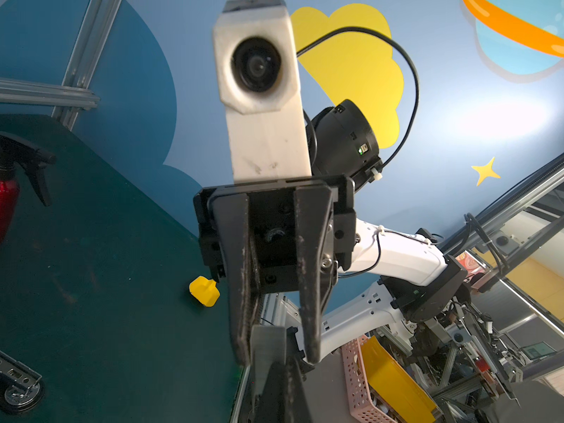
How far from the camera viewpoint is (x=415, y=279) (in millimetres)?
347

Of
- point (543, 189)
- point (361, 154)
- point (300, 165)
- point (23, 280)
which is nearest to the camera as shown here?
point (300, 165)

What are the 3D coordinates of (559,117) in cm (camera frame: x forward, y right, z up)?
(51.9, 59.9, 19.0)

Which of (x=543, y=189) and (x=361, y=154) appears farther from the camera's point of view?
(x=543, y=189)

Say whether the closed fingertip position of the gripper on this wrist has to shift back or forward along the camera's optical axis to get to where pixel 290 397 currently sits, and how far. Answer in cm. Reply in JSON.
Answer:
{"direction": "back", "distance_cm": 2.3}

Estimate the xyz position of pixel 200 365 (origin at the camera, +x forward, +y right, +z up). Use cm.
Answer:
(42.9, -15.2, -27.0)

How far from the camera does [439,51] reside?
19.72 inches

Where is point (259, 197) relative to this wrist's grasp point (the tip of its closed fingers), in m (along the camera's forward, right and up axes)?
(0.040, -0.012, 0.063)

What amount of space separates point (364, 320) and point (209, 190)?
36.7 cm

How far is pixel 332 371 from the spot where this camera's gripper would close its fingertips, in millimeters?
700

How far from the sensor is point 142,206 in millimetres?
601

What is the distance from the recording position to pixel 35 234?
0.392 meters

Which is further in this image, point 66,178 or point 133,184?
point 133,184

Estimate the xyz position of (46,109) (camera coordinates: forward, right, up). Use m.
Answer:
(0.574, -0.552, 0.222)

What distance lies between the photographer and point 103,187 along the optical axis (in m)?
0.555

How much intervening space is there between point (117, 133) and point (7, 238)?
1.075ft

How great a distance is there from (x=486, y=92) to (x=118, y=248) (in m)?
0.826

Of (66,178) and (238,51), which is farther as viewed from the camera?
(66,178)

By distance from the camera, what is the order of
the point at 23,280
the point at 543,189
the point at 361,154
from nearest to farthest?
the point at 361,154 → the point at 23,280 → the point at 543,189

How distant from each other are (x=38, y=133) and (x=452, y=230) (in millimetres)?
1011

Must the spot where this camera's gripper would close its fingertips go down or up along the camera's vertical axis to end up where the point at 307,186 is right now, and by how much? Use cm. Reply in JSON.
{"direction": "up", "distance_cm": 6.8}

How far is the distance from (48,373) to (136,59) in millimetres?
573

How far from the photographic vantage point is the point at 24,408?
26.1cm

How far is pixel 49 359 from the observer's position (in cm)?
30.3

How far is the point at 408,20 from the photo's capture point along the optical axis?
0.490m

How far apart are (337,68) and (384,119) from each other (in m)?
0.148

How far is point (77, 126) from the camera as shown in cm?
60.7
